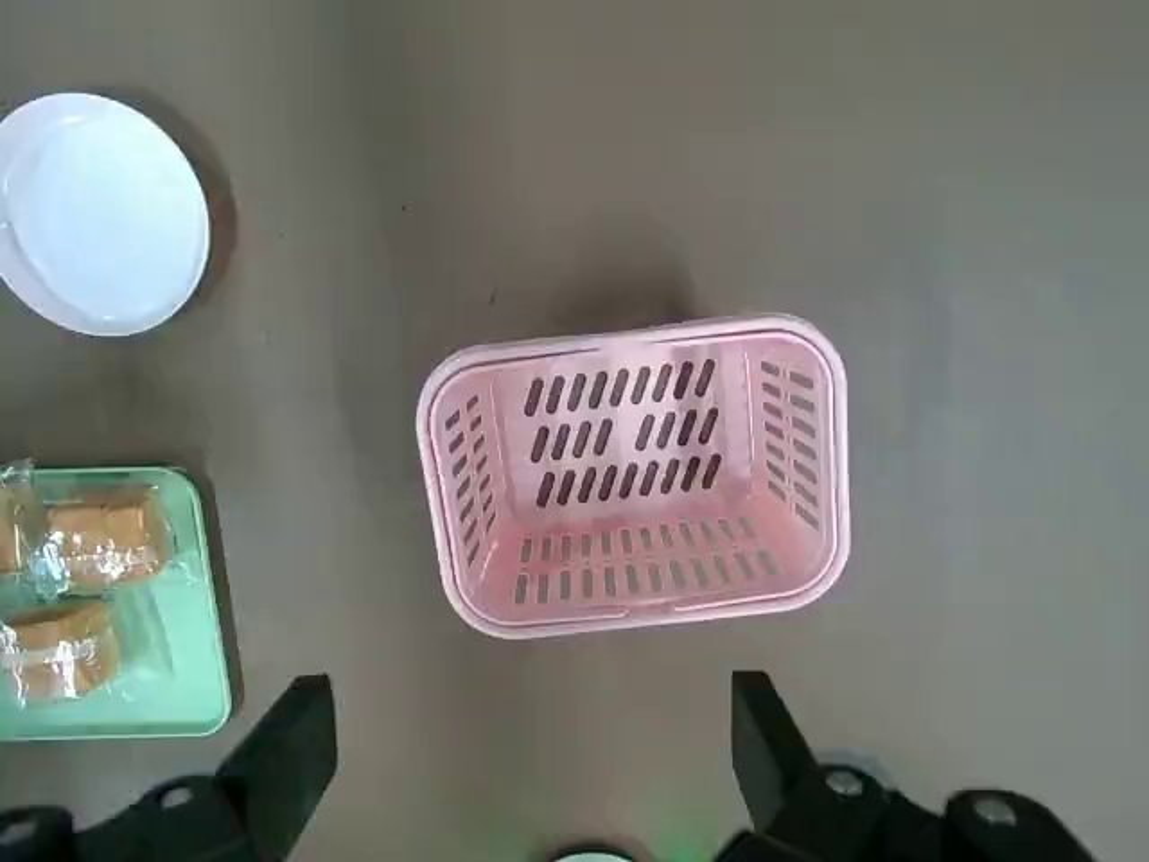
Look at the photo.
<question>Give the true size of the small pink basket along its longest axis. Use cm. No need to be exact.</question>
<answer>28</answer>
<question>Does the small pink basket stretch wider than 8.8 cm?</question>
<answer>yes</answer>
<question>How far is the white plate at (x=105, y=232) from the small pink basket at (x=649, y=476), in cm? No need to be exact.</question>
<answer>50</answer>
